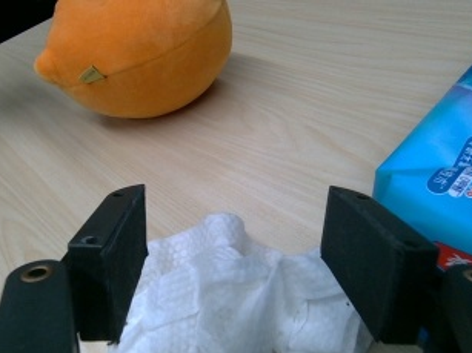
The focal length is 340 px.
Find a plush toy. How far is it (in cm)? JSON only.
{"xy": [134, 57], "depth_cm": 21.8}
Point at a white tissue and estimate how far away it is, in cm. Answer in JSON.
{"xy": [240, 306], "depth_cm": 12.3}
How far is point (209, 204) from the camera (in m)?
0.204
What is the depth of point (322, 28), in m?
0.324
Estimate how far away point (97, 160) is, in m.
0.260
